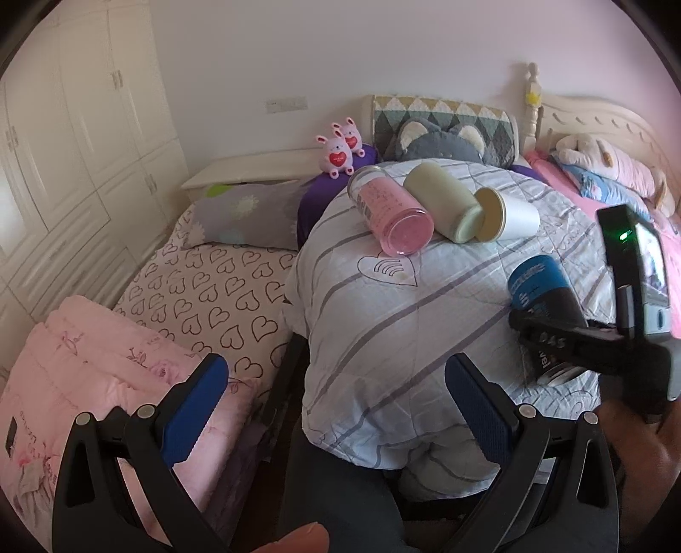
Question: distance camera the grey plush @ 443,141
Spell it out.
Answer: Eighty-seven centimetres

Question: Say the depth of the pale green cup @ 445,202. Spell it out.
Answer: Twenty-nine centimetres

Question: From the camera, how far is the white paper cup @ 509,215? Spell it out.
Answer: Twenty-six centimetres

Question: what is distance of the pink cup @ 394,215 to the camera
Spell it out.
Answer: Twenty-six centimetres

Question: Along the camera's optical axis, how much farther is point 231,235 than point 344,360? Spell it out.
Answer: Eighty-three centimetres

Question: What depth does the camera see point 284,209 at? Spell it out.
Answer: One hundred one centimetres

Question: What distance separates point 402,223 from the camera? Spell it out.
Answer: Twenty-seven centimetres

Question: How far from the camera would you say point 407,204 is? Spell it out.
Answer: Twenty-seven centimetres

